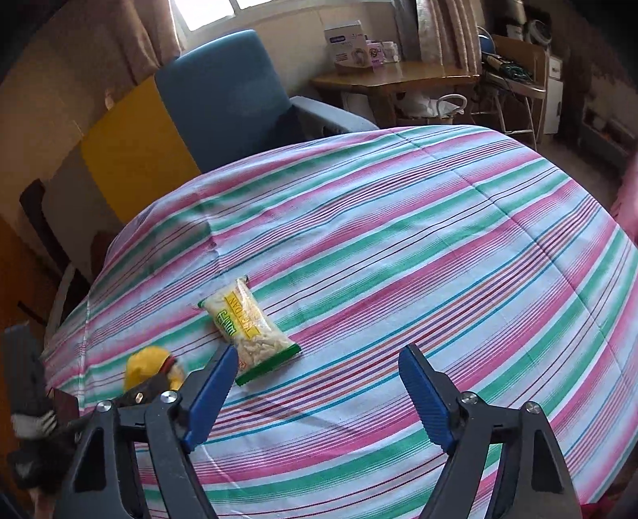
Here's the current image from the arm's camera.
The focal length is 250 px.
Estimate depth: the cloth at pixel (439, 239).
225 mm
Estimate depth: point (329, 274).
236 mm
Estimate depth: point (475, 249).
208 mm
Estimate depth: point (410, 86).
572 mm
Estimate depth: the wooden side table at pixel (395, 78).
597 mm
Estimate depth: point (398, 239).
240 mm
